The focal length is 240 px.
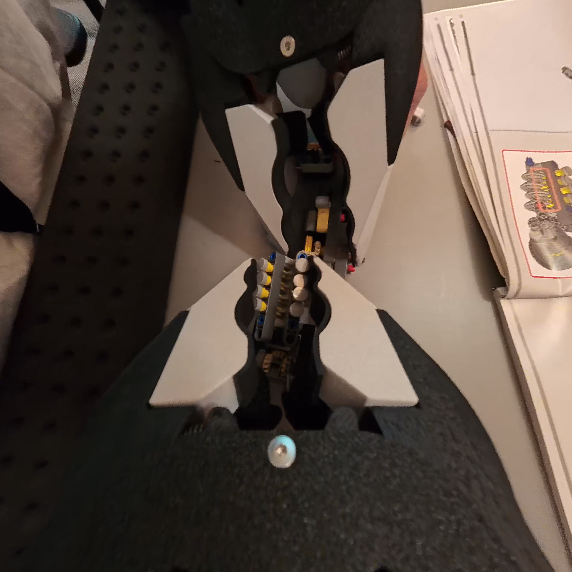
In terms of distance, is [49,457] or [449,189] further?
[449,189]

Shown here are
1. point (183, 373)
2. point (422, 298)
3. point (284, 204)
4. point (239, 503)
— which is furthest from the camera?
point (422, 298)

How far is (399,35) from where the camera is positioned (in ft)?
0.294

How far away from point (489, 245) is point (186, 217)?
22.6cm

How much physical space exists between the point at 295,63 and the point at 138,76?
0.179 metres

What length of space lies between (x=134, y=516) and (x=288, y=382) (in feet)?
0.330

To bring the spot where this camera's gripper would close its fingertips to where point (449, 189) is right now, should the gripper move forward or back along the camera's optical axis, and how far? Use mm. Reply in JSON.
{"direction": "forward", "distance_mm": 32}

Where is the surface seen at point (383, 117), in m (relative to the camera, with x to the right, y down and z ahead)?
(0.043, -0.074, 0.105)

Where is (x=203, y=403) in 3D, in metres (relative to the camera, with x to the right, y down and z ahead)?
(-0.022, 0.031, 0.063)

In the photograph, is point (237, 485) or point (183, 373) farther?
point (183, 373)

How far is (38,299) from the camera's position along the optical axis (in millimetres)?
167

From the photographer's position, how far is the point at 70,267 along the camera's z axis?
17.0 cm

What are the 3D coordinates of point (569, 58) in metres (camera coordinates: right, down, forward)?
(0.232, -0.186, 0.196)

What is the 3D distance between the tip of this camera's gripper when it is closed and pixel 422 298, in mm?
102

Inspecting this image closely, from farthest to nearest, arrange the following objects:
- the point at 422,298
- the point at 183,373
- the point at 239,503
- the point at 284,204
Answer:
the point at 422,298
the point at 284,204
the point at 183,373
the point at 239,503

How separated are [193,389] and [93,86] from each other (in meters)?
0.275

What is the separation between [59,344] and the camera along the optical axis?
6.29 inches

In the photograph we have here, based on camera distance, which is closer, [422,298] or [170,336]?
[170,336]

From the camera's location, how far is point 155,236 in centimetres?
17.5

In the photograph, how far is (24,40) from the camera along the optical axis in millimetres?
157

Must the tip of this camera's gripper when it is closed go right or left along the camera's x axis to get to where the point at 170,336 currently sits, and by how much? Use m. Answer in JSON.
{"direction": "left", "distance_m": 0.039}

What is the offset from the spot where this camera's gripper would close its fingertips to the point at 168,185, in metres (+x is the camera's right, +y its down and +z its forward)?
(-0.089, -0.062, 0.032)

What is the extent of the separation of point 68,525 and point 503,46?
368 mm

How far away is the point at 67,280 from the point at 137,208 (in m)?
0.070

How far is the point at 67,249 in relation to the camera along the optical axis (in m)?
0.173

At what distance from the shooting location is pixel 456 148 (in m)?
0.191

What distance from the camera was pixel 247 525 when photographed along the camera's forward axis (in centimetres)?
4.0
